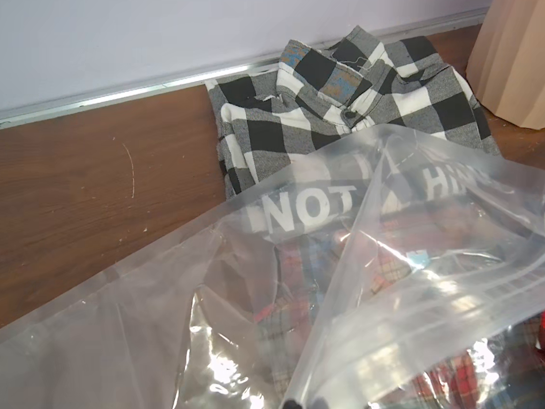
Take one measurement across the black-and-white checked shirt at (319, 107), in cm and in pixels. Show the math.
Physical size ≈ 29.1 cm
Edge pixels: (217, 124), (467, 84)
Apparent size = √((467 - 217)² + (124 - 84)²) = 253 px
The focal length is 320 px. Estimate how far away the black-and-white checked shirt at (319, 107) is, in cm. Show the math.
Depth = focal length · physical size / apparent size = 320 · 29.1 / 253 = 36.8 cm
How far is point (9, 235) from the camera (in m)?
0.31
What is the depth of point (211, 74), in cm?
42.2
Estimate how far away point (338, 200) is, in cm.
31.5
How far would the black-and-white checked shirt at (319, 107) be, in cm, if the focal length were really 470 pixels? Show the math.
Depth = focal length · physical size / apparent size = 470 · 29.1 / 253 = 54.1 cm
